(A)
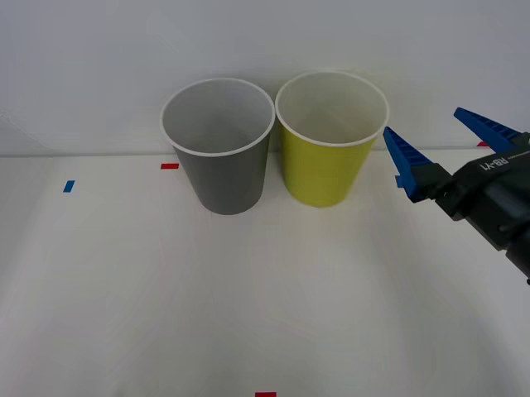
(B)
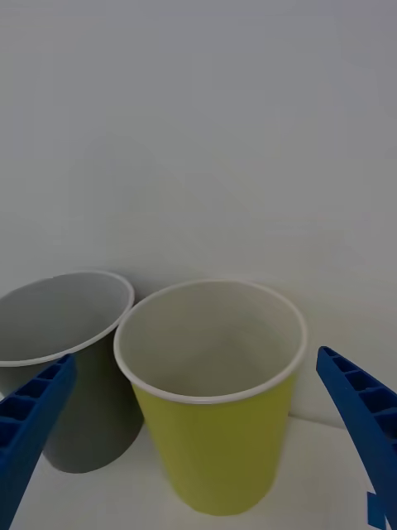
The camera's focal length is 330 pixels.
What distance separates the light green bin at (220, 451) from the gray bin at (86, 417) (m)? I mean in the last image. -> 0.179 m
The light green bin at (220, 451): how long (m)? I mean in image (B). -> 0.275 m
